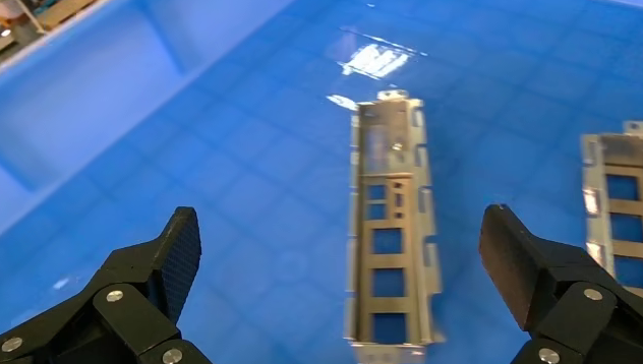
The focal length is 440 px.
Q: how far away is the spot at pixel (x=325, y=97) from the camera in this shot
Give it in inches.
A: 10.9 inches
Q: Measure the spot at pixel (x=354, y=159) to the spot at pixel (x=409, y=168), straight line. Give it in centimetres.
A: 2.6 centimetres
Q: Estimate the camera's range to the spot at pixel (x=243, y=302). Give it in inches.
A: 7.9 inches
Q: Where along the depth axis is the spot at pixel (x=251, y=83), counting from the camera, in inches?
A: 11.7 inches
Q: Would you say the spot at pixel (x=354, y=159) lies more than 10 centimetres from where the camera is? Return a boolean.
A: True
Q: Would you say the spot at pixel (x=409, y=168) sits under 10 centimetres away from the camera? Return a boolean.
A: False
